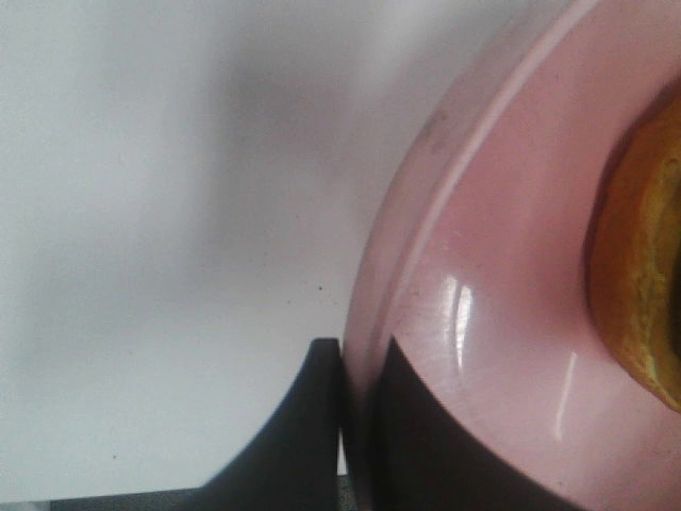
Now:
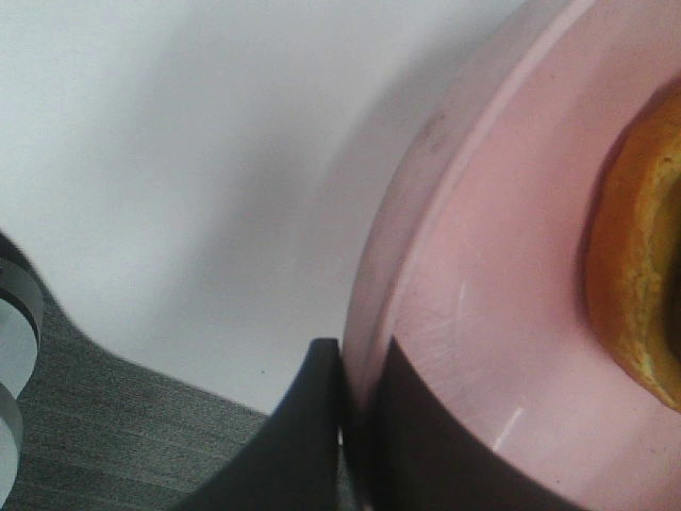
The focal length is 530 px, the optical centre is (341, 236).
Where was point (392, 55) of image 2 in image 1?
[59, 38]
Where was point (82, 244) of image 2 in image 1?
out of view
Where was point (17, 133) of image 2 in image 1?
out of view
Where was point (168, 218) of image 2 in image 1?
out of view
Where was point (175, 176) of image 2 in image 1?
out of view
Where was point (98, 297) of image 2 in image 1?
out of view
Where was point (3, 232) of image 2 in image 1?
out of view
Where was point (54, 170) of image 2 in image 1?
out of view
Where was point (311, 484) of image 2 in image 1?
on the gripper
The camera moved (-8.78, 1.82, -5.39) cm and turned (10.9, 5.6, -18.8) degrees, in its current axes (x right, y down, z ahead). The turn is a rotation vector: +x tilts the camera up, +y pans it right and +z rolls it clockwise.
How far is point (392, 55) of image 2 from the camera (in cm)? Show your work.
Same point in image 1: (59, 38)
Lens distortion: small
Corrected for the turn = (59, 38) rotated by (-10.9, -5.6, 18.8) degrees = (75, 53)
Disparity in x = 75 − 392 = -317 px
Pixels from centre = 75 − 341 = -266 px
Depth = (focal length × move right − pixels from centre × move ahead) ÷ disparity = (530 × (-8.78) − (-266) × (-5.39)) ÷ (-317) = (-4653.4 − 1433.74) ÷ (-317) = -6087.14 ÷ (-317) = 19.2 cm
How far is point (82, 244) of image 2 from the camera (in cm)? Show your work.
Same point in image 1: out of view, so can't triangulate
Depth by eye ≈ 16.2 cm
